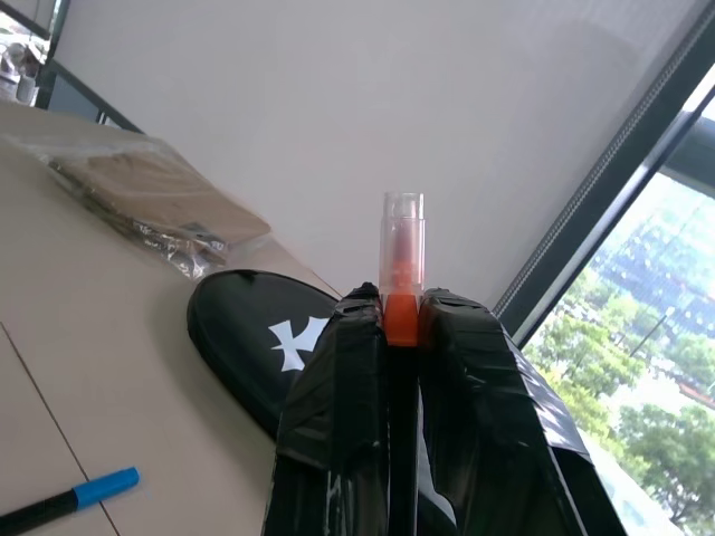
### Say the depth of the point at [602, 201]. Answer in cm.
Its depth is about 53.8 centimeters.

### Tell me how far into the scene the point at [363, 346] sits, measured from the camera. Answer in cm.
Estimated at 6.8 centimeters.

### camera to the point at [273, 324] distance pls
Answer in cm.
Looks like 37.8 centimeters.

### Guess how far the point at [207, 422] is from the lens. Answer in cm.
Roughly 30.3 centimeters.

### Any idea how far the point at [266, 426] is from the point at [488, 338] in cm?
~27.8 centimeters

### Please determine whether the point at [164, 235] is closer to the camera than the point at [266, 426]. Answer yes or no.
No.

